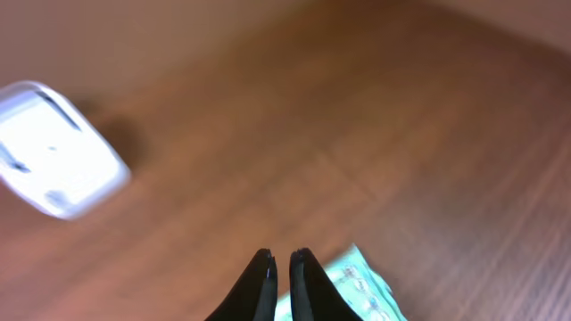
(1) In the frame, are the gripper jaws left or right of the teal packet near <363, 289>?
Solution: left
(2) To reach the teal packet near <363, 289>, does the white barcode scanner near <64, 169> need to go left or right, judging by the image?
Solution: right
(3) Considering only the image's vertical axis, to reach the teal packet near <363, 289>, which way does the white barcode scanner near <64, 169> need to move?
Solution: down
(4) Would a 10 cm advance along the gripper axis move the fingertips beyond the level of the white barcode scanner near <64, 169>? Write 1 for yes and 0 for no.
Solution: 0
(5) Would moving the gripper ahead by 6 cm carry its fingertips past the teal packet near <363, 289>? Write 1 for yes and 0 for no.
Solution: 0
